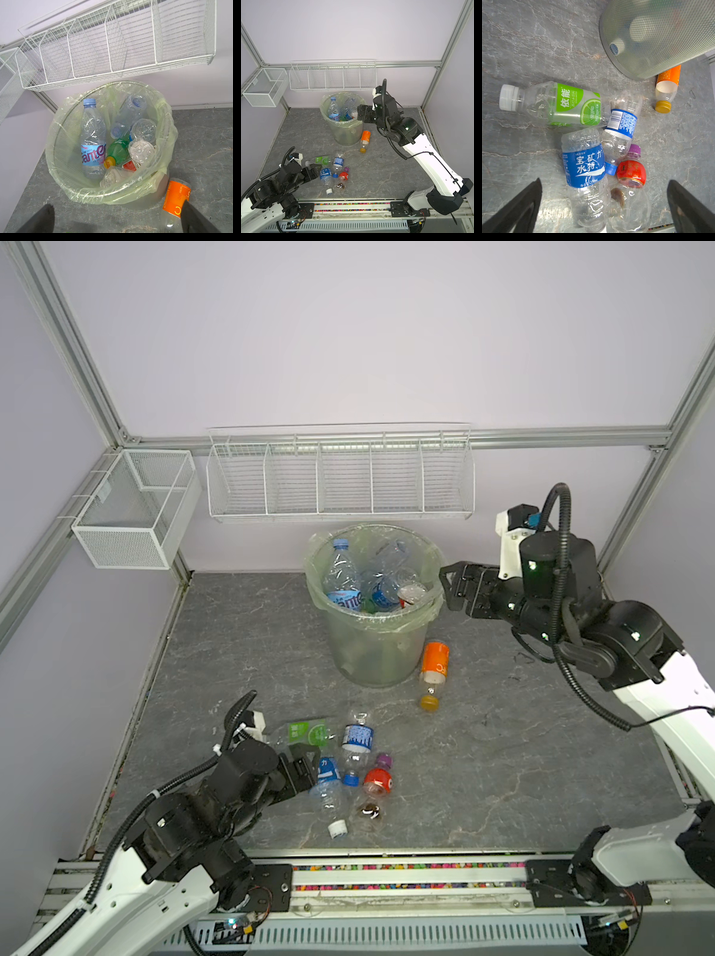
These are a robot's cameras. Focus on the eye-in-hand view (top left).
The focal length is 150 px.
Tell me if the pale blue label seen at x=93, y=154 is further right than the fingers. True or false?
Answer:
false
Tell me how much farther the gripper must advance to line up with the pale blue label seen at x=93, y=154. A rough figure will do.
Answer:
24 cm from the fingertips.
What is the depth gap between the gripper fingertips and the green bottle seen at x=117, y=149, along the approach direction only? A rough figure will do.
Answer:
30 cm or so.
